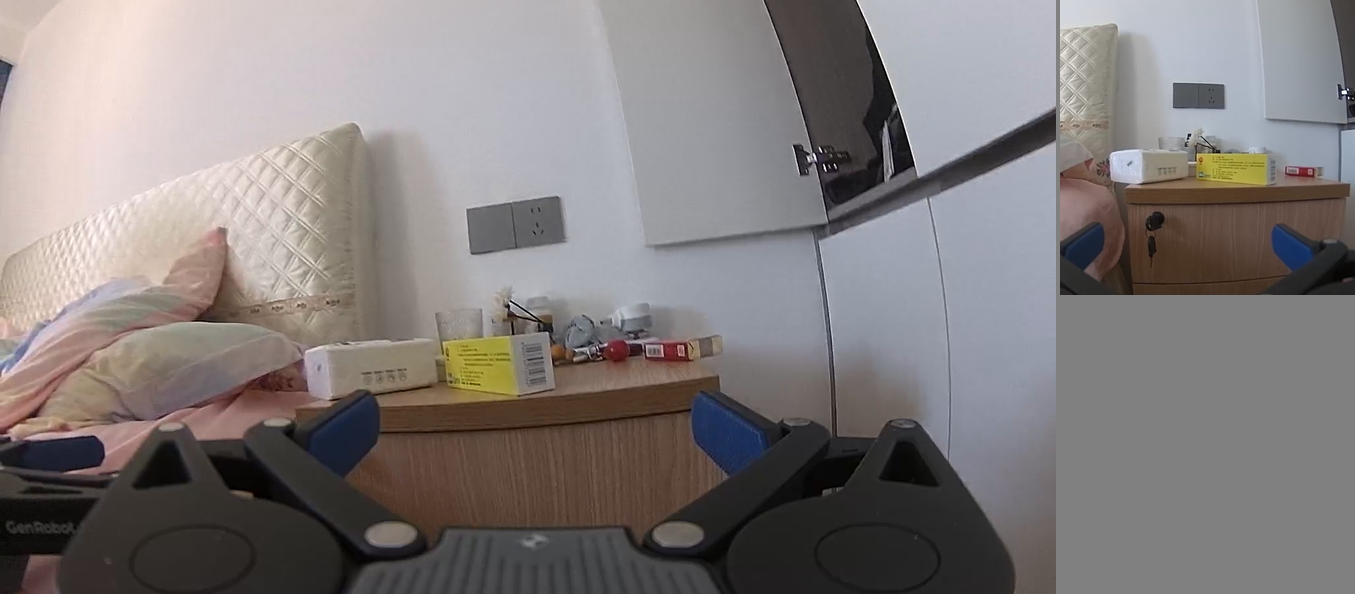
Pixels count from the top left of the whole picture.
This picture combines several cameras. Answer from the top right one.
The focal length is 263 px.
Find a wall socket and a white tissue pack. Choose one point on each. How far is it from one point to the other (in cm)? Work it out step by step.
Wall socket: at (1198, 95), depth ~ 85.1 cm
White tissue pack: at (1148, 166), depth ~ 44.5 cm
Gap in the image plane ~ 24.8 cm
Depth gap = 85.1 - 44.5 = 40.6 cm
Distance = sqrt(gap in the image plane**2 + depth gap**2) = sqrt(24.8**2 + 40.6**2) = 47.6 cm
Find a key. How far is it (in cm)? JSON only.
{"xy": [1151, 240], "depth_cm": 38.6}
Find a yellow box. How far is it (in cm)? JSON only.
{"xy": [1236, 169], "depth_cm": 46.3}
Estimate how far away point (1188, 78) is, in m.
0.85
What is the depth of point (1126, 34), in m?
0.82
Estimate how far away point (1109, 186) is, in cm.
73.3
